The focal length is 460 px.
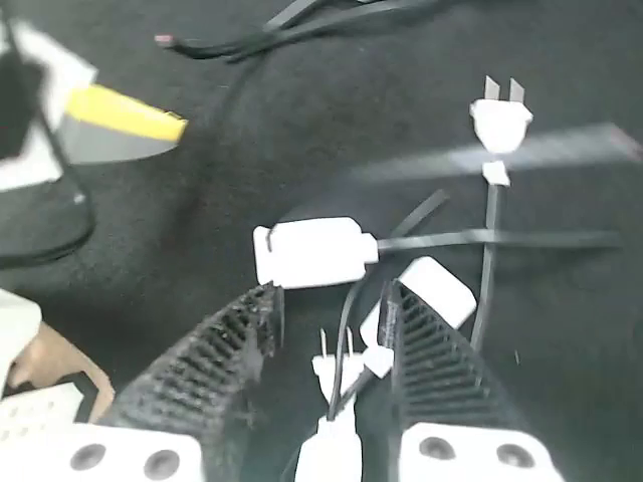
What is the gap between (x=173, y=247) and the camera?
232 mm

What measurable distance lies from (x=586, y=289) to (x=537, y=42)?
0.13m

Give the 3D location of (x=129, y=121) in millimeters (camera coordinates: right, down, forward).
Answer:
(-67, -40, 164)

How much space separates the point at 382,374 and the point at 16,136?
0.17 meters

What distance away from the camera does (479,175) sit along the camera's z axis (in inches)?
9.09

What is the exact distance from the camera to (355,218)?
0.23m

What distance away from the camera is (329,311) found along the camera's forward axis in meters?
0.22

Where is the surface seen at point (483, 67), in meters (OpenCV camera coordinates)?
(0.087, -0.087, 0.239)

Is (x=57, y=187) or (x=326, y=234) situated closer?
(x=326, y=234)

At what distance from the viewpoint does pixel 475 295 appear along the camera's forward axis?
0.22m

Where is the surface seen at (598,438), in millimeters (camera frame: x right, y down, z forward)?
(131, 95, 211)

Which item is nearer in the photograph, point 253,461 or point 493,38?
point 253,461

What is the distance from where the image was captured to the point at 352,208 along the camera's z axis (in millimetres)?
231

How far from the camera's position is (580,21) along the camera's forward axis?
241 millimetres

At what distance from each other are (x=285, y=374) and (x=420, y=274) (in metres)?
0.08

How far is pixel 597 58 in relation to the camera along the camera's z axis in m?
0.24

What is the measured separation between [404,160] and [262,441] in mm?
154

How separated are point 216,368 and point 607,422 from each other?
204mm

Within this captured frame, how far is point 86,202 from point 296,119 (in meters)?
0.12

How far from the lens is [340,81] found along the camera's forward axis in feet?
0.79
